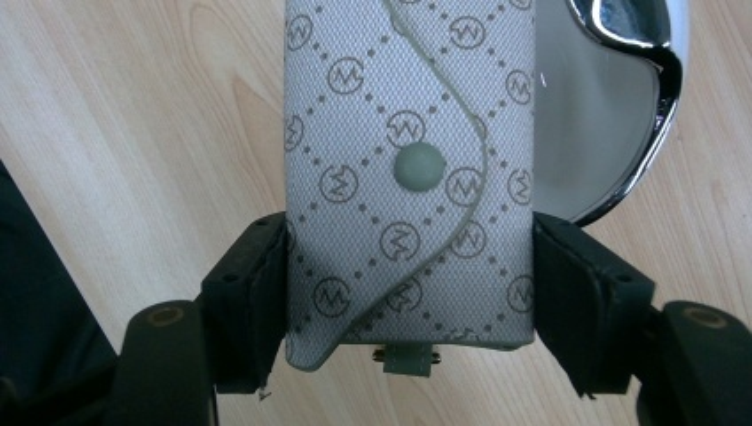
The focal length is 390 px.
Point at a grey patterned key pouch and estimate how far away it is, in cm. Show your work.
Pixel: (408, 70)
Endpoints: (288, 185), (531, 185)
Size in the image = 531 − 288 = 243 px
Actual size ≈ 5.3 cm
Depth = focal length × actual size ÷ size in the image = 390 × 5.3 ÷ 243 = 8.5 cm
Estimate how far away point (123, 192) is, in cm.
20.8
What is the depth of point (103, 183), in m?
0.21
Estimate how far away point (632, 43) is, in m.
0.10
